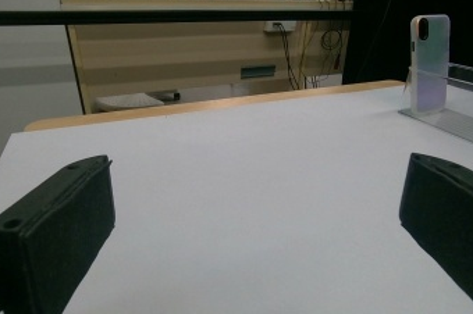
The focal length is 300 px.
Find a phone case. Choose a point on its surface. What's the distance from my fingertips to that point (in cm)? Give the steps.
Where the fingertips would meet: pixel (250, 167), depth ~ 11.4 cm
Phone case: pixel (429, 25), depth ~ 44.6 cm
Forward = object depth - fingertip depth = 44.6 - 11.4 = 33.2 cm
Right of the fingertips ~ 29.5 cm
Down from the fingertips ~ -18.9 cm
Straight-line distance = sqrt(forward**2 + right**2 + down**2) = sqrt(33.2**2 + 29.5**2 + (-18.9)**2) = 48.3 cm
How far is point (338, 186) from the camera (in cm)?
29.8
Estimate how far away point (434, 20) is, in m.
0.448
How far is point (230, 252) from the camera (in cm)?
22.1
